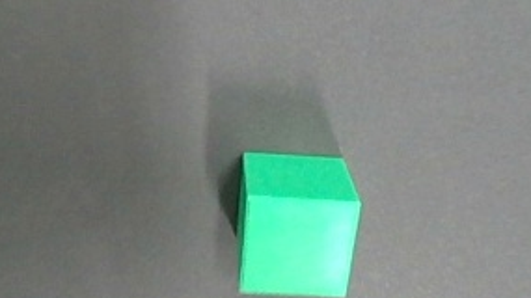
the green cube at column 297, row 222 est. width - 0.04 metres
